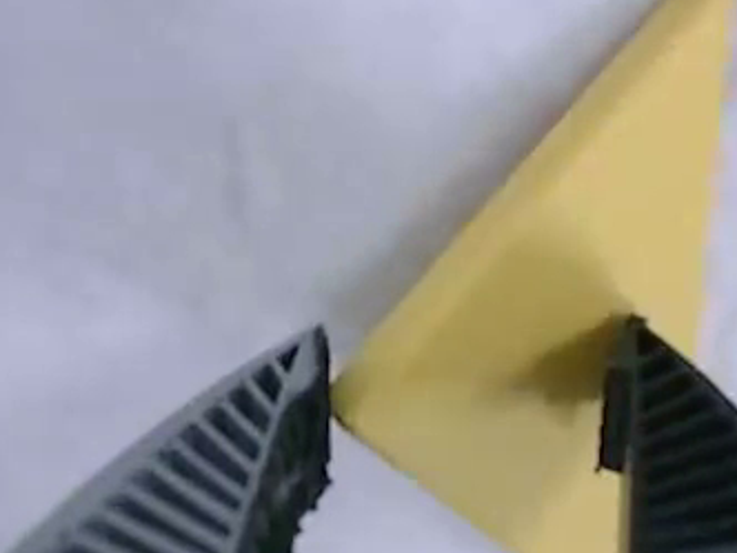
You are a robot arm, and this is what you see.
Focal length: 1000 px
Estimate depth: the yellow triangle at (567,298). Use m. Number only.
0.119
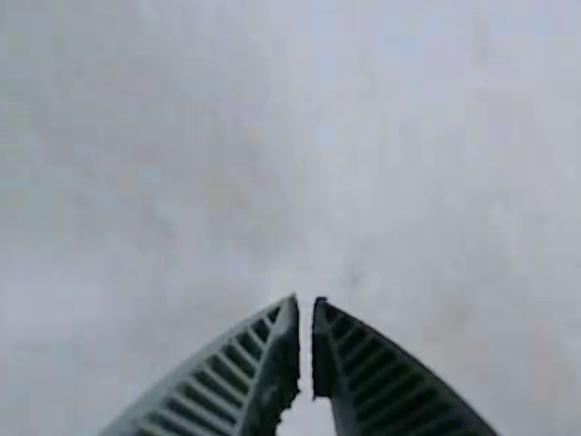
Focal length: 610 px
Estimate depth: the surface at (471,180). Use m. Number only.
0.141
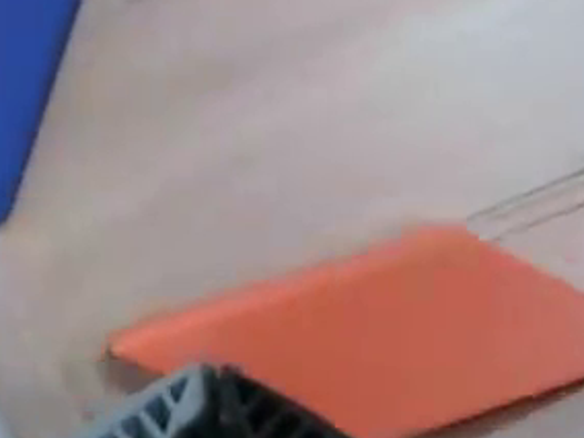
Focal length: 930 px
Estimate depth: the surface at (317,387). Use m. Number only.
0.125
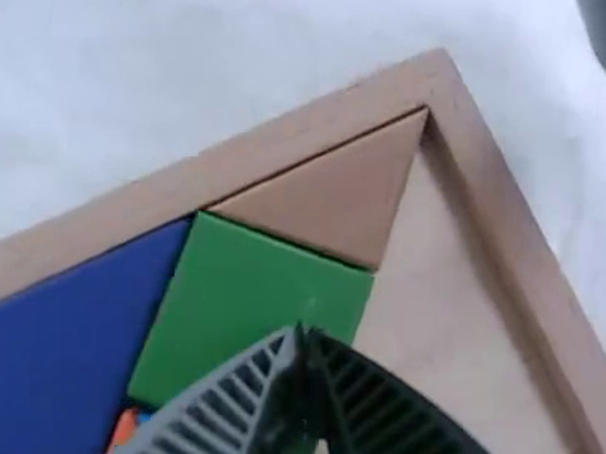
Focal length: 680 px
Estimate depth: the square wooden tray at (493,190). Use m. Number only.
0.139
